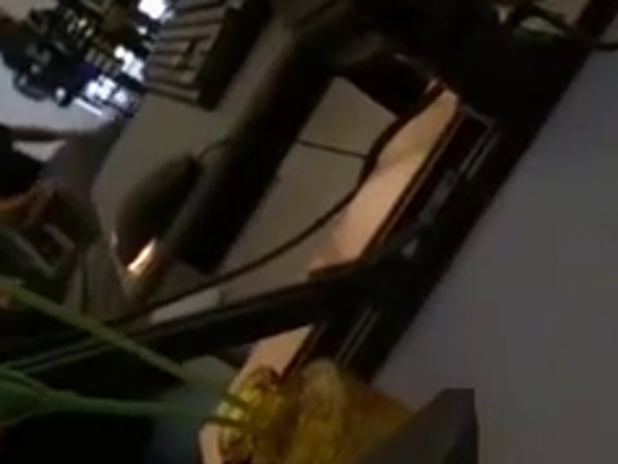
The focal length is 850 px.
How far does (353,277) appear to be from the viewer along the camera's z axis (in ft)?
1.648

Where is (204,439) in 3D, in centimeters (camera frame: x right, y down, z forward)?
(-7.2, 15.2, 64.7)

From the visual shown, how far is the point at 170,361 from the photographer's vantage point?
1.594ft

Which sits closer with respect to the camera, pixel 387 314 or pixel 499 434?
pixel 499 434

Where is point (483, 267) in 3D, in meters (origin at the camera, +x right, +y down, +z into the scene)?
(0.098, 0.020, 0.471)

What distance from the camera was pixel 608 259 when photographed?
38.0cm

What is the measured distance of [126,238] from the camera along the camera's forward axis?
86.4 cm

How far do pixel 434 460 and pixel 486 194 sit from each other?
1.420ft

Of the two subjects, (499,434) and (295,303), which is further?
(295,303)

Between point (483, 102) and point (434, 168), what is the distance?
6.8cm

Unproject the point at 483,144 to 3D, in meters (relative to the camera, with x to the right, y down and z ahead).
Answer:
(0.106, -0.053, 0.508)

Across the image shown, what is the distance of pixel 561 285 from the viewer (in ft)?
1.318

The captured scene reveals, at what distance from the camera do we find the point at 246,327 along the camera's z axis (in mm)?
492

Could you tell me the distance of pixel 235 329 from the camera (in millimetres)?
491

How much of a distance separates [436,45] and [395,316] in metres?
0.161

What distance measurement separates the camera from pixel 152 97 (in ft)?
4.160

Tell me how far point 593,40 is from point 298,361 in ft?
0.902

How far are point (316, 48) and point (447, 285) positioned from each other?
0.153 m

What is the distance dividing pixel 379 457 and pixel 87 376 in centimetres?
42.2

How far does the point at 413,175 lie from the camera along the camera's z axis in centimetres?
58.1
